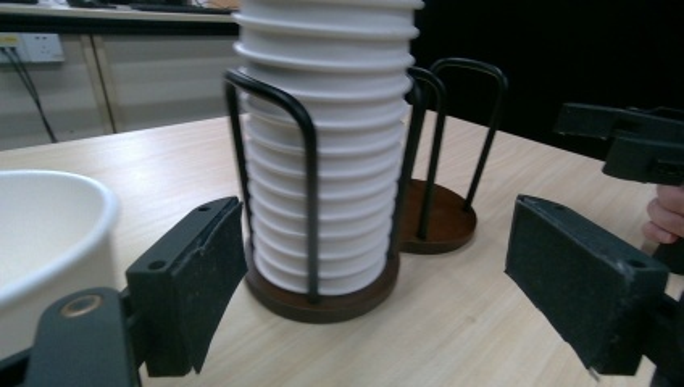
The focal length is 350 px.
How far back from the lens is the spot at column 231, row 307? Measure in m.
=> Roughly 0.207 meters from the viewpoint.
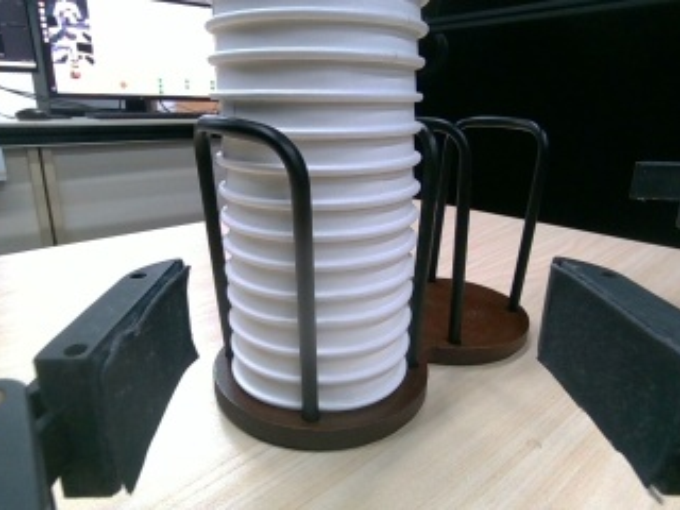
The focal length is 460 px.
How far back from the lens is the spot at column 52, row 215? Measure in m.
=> Roughly 1.336 meters from the viewpoint.
